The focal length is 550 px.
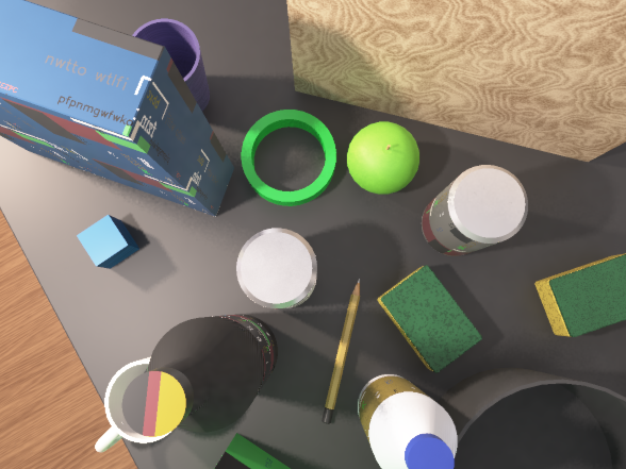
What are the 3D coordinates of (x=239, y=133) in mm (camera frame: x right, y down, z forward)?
(-79, -108, 584)

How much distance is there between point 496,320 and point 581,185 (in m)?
0.169

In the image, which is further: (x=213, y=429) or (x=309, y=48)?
(x=309, y=48)

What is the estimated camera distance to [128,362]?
1.813 feet

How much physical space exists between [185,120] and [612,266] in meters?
0.415

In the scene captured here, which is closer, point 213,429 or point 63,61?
point 63,61

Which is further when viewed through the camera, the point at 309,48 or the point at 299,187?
the point at 299,187

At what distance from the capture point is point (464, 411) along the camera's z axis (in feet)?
1.510

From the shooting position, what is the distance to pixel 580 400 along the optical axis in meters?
0.541

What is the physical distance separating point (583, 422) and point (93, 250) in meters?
0.509

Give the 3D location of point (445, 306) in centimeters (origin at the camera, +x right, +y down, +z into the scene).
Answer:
(12.6, 6.9, 52.4)

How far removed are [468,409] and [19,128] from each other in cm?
42.5

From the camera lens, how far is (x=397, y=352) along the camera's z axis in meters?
0.553

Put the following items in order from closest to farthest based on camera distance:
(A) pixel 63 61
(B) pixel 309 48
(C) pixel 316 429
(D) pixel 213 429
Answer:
(A) pixel 63 61 → (D) pixel 213 429 → (B) pixel 309 48 → (C) pixel 316 429

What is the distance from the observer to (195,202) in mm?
507

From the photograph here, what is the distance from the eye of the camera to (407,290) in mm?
526

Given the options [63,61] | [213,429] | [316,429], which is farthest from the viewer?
[316,429]

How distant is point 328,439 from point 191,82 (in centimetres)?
36.8

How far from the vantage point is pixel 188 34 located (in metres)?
0.498

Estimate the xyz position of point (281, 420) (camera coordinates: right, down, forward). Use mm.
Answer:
(-31, 185, 545)

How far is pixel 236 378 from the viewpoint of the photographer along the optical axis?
0.343 metres

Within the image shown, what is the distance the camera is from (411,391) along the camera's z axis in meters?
0.435

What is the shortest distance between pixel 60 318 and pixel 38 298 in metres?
0.804
